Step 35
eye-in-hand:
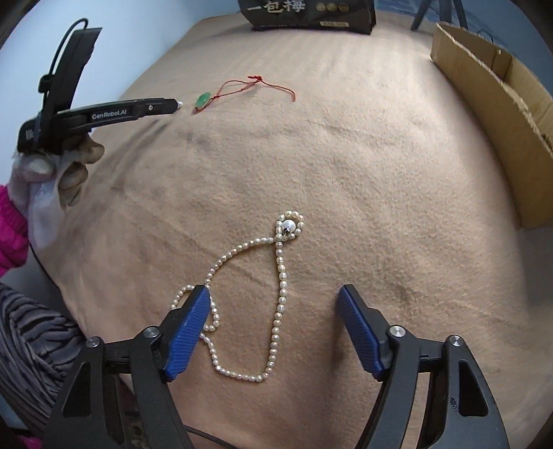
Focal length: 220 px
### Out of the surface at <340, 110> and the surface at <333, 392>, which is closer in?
The closer one is the surface at <333, 392>.

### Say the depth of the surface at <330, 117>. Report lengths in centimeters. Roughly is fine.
It's 16 cm away.

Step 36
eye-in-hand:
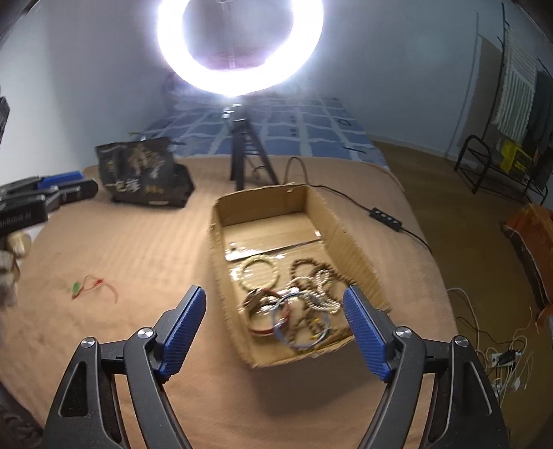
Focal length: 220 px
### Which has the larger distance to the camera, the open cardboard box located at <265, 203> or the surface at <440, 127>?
The surface at <440, 127> is further away.

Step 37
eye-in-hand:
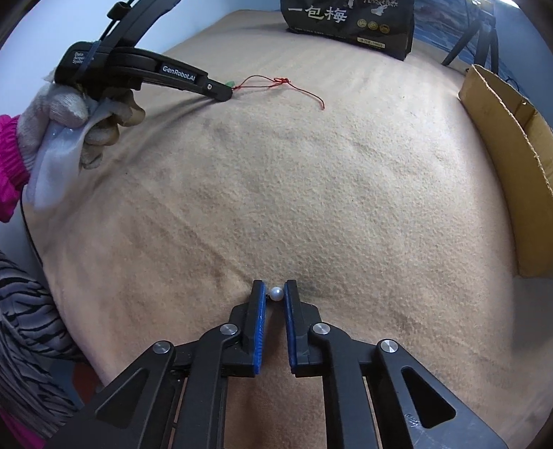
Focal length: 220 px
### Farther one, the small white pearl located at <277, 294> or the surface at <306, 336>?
The small white pearl located at <277, 294>, I'd say.

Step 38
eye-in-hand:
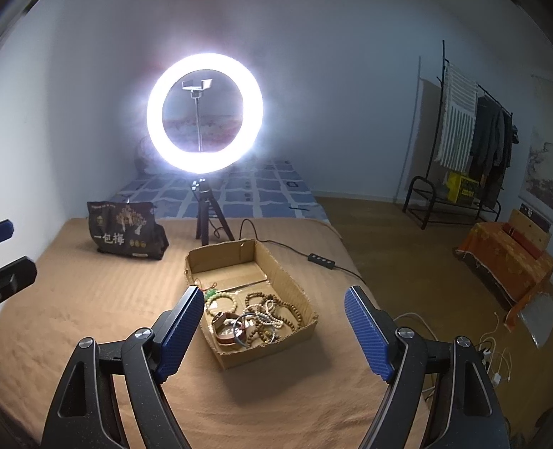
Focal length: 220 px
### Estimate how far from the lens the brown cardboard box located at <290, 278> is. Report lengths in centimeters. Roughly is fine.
Depth: 40 cm.

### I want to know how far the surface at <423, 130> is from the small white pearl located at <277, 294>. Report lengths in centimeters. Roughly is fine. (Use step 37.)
About 19 cm, straight-line.

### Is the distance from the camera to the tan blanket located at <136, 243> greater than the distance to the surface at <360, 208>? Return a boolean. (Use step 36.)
false

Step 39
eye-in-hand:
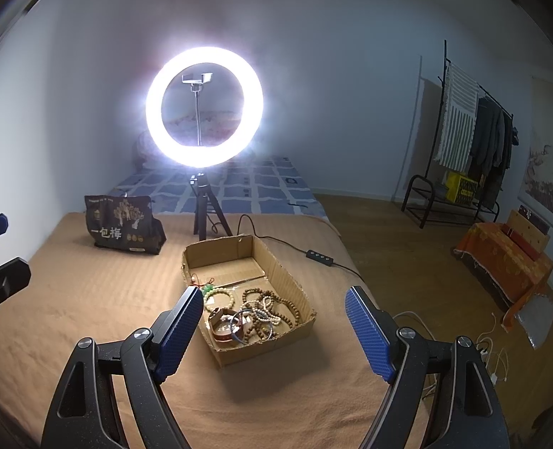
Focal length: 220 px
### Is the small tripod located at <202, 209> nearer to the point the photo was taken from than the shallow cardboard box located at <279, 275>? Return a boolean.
false

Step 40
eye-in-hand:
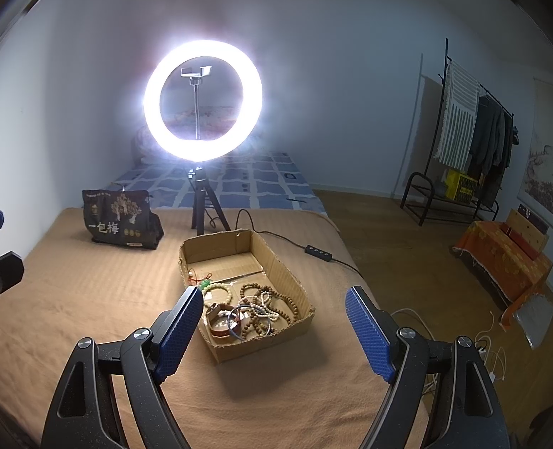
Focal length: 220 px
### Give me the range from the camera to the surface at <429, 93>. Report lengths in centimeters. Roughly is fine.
It's roughly 145 cm from the lens.

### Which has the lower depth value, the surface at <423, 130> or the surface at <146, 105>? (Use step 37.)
That's the surface at <423, 130>.

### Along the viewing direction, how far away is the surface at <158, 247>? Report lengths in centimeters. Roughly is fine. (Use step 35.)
Maybe 16 cm.

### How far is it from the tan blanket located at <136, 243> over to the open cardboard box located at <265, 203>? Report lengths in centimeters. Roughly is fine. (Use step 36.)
About 25 cm.

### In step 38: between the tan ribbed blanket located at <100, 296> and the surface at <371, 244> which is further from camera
Looks like the surface at <371, 244>.

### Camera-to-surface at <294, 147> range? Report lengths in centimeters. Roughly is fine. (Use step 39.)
About 168 cm from the camera.

